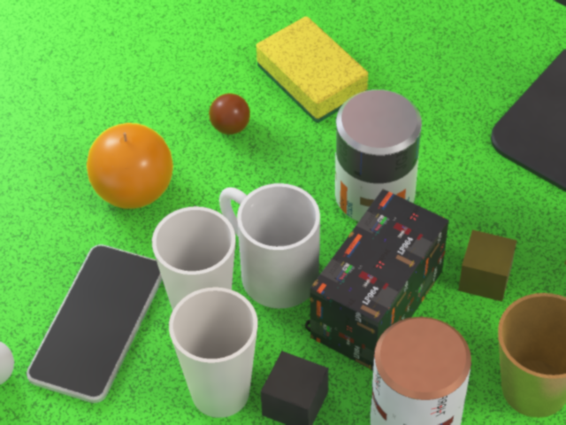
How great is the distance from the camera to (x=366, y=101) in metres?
1.244

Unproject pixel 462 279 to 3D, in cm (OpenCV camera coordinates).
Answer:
(15.7, 5.8, 123.9)

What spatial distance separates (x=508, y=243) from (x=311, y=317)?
18.6 cm

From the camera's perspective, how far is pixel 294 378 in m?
1.156

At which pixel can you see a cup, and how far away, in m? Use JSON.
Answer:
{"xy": [536, 351], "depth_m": 1.198}

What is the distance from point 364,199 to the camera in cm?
126.7

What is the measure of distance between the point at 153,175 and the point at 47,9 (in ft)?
0.978

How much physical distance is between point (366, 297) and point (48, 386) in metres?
0.280

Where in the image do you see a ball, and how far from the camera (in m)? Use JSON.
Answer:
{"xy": [229, 113], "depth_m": 1.337}

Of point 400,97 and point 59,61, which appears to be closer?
point 400,97

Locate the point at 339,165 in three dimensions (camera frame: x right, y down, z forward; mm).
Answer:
(50, -42, 1262)

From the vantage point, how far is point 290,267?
1.199 m

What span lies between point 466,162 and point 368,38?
18.4 centimetres

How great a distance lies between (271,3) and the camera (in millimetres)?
1472

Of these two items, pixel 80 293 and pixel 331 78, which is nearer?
pixel 80 293

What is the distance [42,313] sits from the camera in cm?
124.8

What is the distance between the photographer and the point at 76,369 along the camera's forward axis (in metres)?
1.204

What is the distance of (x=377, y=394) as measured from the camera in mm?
1111

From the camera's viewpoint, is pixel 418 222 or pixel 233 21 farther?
pixel 233 21
